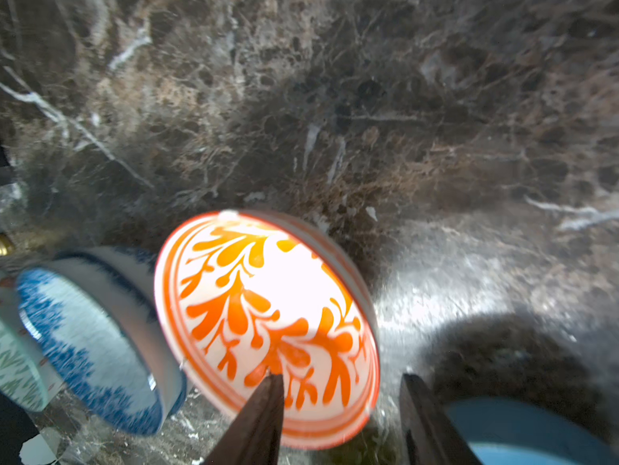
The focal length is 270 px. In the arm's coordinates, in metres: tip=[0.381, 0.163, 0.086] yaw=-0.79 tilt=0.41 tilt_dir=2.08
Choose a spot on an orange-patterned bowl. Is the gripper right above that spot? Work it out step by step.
Orange-patterned bowl: pixel (263, 301)
Going straight down, the gripper lands at: (386, 284)
Error right in the image ≈ -0.072 m
Error up in the image ≈ -0.016 m
Image right, in the arm's axes = (cos(yaw), sin(yaw)) = (cos(-0.79), sin(-0.79)) = (0.704, -0.710)
Image up, in the arm's axes = (-sin(yaw), cos(yaw)) = (0.710, 0.704)
Move = error right × image right + error up × image up = -0.072 × (0.704, -0.710) + (-0.016) × (0.710, 0.704) = (-0.062, 0.040) m
New position = tip + move = (0.381, 0.163) + (-0.062, 0.040) = (0.319, 0.203) m
Length of the move = √((-0.062)² + 0.040²) = 0.074 m
Lined up (within 0.02 m)? 0.074 ≥ 0.02, so no
